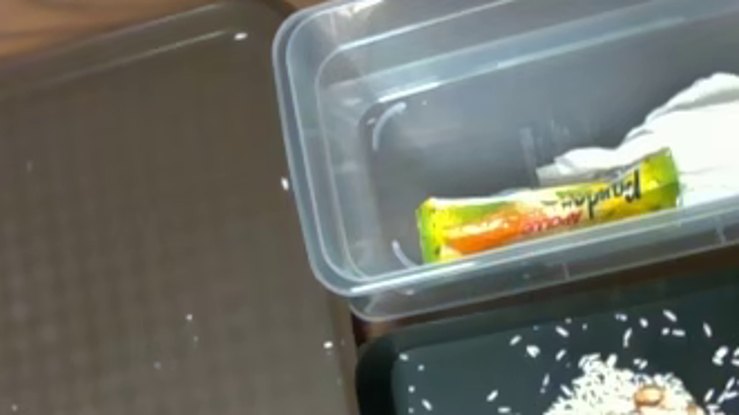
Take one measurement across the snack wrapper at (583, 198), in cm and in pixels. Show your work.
True size: about 13.2 cm
Edge pixels: (420, 235), (677, 178)
Size in the image = sqrt((677 - 420)^2 + (235 - 178)^2) = 263 px
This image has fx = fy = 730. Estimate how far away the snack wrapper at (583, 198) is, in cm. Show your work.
Depth = focal length * true size / size in the image = 730 * 13.2 / 263 = 36.6 cm
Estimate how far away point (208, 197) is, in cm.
42.3
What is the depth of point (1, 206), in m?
0.44
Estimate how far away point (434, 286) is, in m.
0.39
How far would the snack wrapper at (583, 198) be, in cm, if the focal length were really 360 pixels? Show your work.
Depth = focal length * true size / size in the image = 360 * 13.2 / 263 = 18.1 cm
